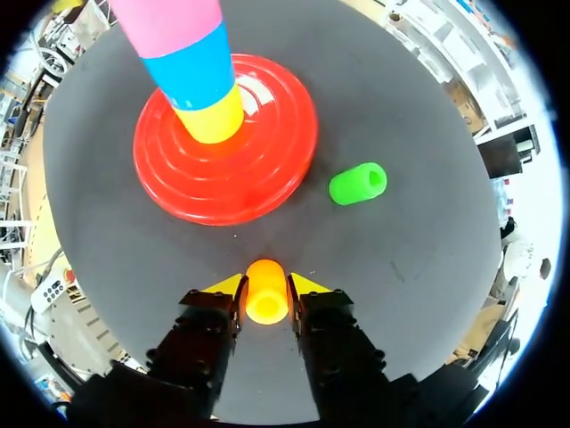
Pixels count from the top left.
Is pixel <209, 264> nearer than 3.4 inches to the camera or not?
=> No
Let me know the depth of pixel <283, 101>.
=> 5.4 inches
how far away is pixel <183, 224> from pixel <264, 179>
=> 3.2 inches
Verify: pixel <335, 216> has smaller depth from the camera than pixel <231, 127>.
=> No
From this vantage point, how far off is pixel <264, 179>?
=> 5.4 inches
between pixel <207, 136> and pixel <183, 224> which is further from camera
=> Pixel <183, 224>
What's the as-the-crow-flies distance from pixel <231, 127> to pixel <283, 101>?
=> 2.0 inches
